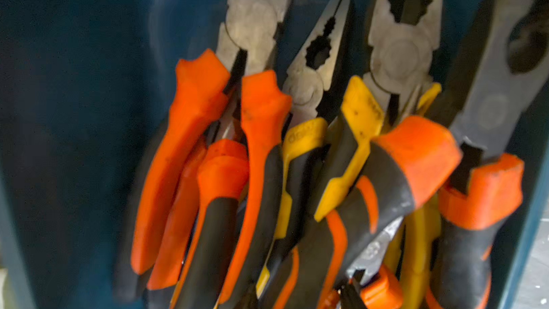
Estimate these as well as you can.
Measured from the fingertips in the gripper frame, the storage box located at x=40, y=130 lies 7.8 centimeters to the left, 6.7 centimeters up and 0.4 centimeters forward.
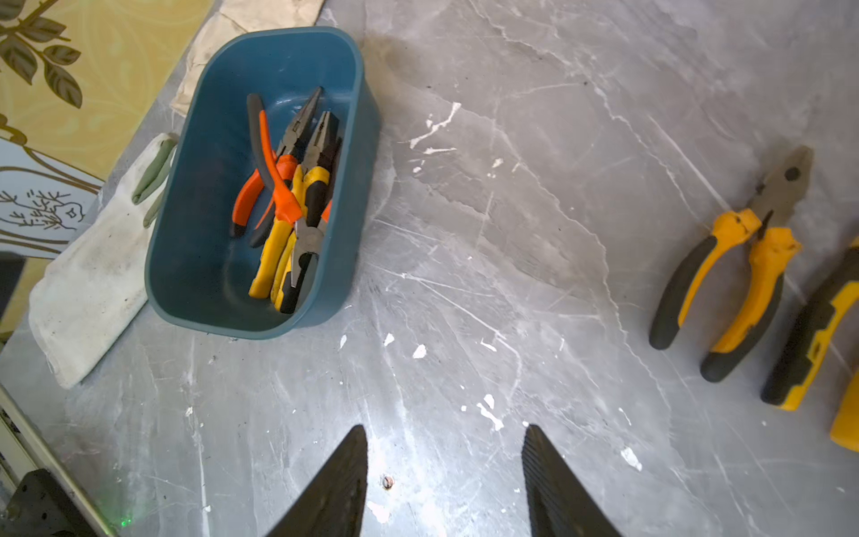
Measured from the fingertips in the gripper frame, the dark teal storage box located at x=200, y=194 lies 22.0 centimeters to the left, 2.2 centimeters up and 21.1 centimeters forward.
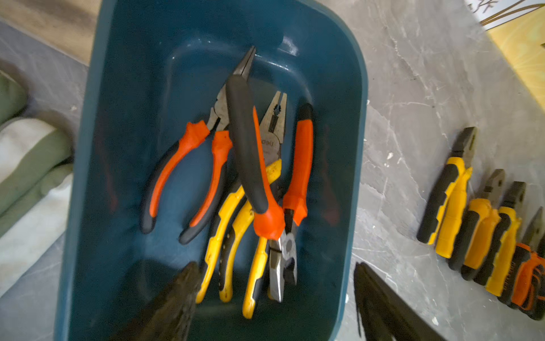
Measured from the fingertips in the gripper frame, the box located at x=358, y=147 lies 6.2 centimeters to the right, 3.5 centimeters up and 6.8 centimeters forward.
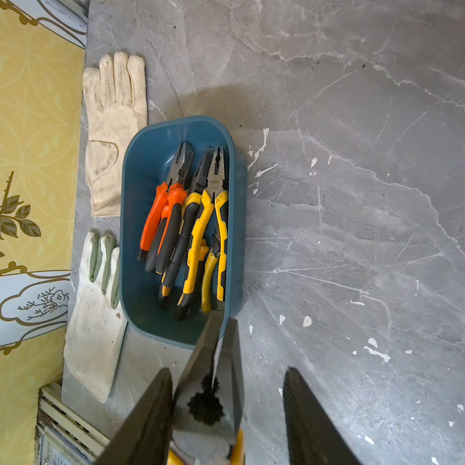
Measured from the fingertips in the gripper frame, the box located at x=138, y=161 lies 11.2 centimeters to the left, 1.6 centimeters up and 27.7 centimeters forward.
